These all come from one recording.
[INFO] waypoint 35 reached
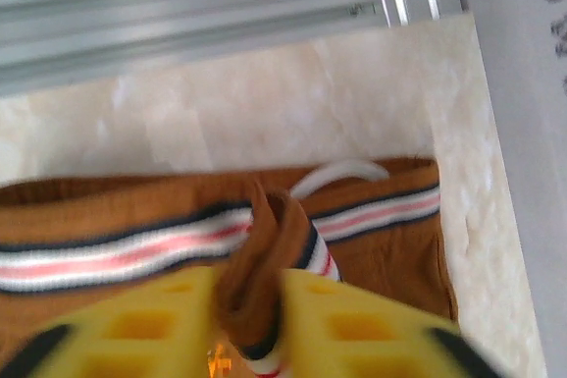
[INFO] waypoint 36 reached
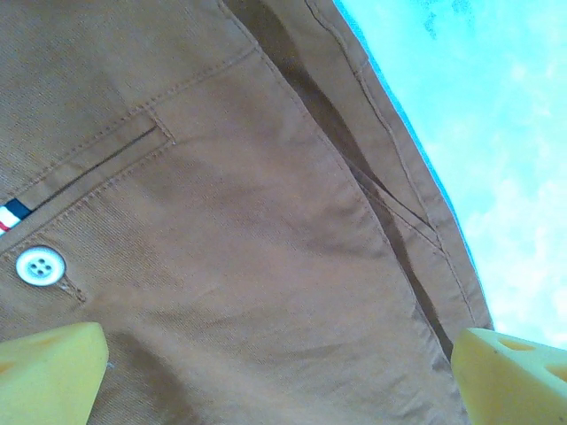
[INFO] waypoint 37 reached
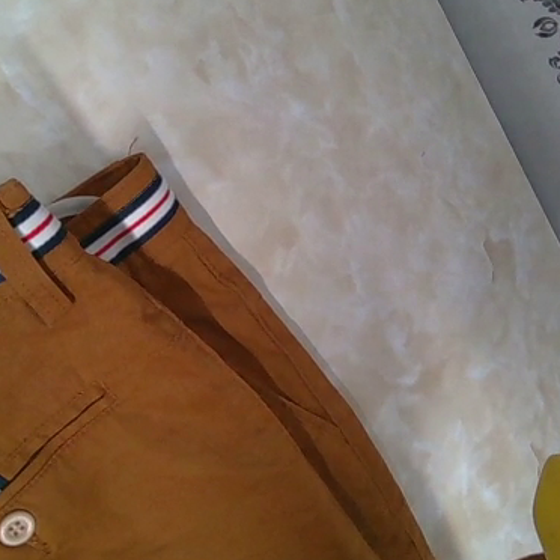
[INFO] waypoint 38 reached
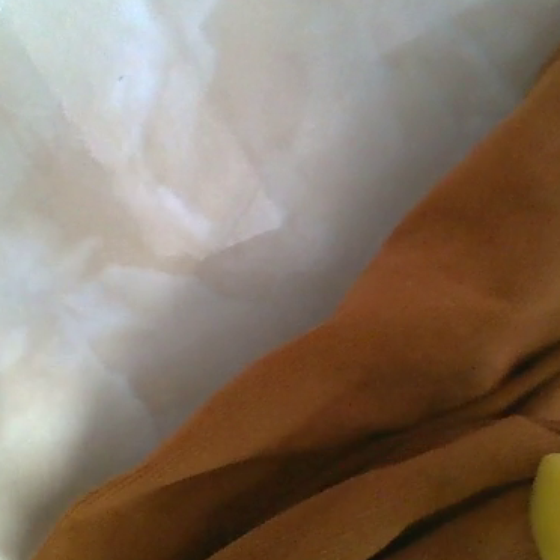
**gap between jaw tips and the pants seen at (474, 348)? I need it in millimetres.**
Approximately 54 mm

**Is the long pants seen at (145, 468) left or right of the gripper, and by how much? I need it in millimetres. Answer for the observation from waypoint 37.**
43 mm to the left

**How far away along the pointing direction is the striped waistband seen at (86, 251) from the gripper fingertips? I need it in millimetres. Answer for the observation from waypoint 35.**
Approximately 29 mm

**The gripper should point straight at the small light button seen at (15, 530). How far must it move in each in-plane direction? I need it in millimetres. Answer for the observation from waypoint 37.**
94 mm to the left, 136 mm down

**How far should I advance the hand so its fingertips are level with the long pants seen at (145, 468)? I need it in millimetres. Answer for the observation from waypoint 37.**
Approximately 126 mm

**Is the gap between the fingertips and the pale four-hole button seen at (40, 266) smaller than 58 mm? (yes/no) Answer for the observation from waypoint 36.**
No

